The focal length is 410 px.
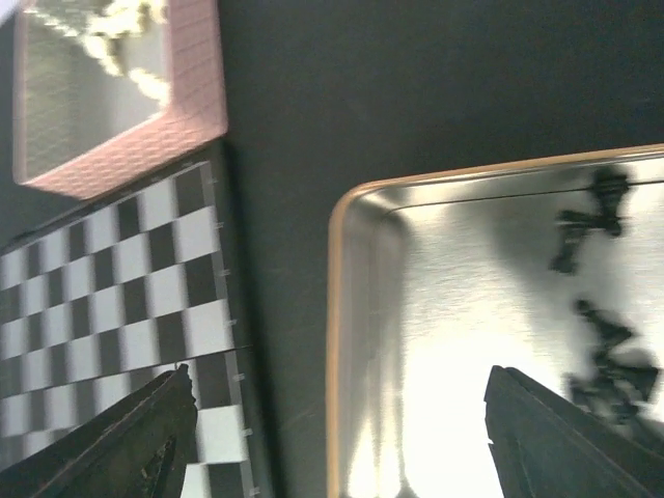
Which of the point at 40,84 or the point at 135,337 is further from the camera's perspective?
the point at 40,84

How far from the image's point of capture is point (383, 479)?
210 millimetres

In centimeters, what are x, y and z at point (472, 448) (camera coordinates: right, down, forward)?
(7.0, 9.6, 19.4)

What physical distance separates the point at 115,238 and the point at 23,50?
19.2 centimetres

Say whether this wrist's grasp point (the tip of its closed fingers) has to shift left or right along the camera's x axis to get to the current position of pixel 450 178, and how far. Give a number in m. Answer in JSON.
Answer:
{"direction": "right", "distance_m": 0.050}

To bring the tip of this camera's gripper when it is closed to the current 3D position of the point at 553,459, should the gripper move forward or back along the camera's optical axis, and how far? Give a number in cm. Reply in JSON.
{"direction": "back", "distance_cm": 3.0}

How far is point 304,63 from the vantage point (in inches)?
10.58

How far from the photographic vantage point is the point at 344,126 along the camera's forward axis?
24.9 cm

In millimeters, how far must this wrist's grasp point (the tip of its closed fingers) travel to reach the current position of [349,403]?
102

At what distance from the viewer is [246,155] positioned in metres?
0.281

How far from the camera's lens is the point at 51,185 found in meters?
0.317

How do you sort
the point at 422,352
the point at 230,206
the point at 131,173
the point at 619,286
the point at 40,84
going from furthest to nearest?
1. the point at 40,84
2. the point at 131,173
3. the point at 230,206
4. the point at 422,352
5. the point at 619,286

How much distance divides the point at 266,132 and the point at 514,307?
0.618ft

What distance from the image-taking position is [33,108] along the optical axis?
34.0 centimetres

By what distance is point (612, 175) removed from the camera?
18.0 centimetres

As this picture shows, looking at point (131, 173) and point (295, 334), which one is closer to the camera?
point (295, 334)

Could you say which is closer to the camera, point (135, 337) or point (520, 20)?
point (520, 20)

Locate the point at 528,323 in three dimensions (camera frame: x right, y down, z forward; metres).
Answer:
(0.095, 0.034, 0.190)

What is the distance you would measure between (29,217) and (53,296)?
113mm

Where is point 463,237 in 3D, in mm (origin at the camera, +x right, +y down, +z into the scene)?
(69, -7, 208)

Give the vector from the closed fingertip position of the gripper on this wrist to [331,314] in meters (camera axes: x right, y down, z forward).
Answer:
(-0.001, -0.004, 0.088)

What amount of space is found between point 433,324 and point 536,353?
0.161 ft

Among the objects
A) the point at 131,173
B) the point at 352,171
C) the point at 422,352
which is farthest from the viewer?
the point at 131,173

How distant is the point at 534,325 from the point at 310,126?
17.3 centimetres

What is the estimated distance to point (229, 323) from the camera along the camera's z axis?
9.87 inches

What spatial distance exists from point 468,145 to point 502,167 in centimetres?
6.4

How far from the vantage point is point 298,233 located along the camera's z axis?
254 millimetres
